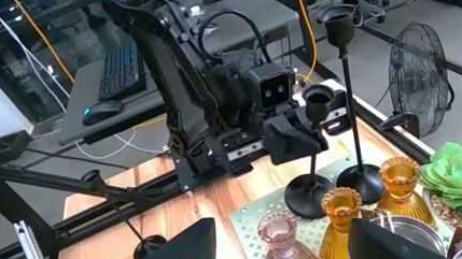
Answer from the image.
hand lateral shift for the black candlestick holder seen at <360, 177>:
12.5 cm to the right
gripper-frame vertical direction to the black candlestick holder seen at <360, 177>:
down
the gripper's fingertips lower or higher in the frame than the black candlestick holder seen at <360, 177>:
lower
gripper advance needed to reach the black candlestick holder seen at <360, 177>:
31.9 cm
